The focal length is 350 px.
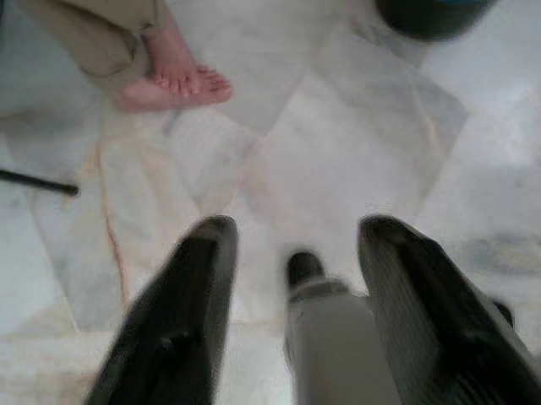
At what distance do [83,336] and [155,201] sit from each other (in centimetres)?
29.9

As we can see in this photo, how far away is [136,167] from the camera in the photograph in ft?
2.357

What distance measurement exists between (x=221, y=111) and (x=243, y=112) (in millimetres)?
46

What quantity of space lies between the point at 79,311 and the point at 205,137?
1.410 ft

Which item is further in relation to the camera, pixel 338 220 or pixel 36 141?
pixel 36 141

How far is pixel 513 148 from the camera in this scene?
65.5 cm

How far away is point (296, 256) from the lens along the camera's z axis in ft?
2.107

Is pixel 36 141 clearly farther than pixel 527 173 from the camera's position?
Yes

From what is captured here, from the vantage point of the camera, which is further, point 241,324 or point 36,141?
point 36,141

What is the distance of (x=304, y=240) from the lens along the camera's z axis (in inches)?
25.68

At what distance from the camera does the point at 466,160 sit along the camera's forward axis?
656mm

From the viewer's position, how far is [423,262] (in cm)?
7.0

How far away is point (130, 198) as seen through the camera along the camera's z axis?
70.8 cm

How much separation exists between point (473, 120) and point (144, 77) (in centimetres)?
63.9

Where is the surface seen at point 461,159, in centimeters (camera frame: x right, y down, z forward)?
(35.8, -8.3, 65.7)

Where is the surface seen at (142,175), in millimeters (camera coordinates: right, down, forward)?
(-269, -56, 713)

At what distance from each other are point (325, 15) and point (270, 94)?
21.9cm

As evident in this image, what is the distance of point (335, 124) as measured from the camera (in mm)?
686

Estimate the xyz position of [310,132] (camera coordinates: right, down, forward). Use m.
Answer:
(0.075, -0.140, 0.687)

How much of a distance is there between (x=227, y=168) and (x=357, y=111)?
0.282 metres

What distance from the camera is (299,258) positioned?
635 mm
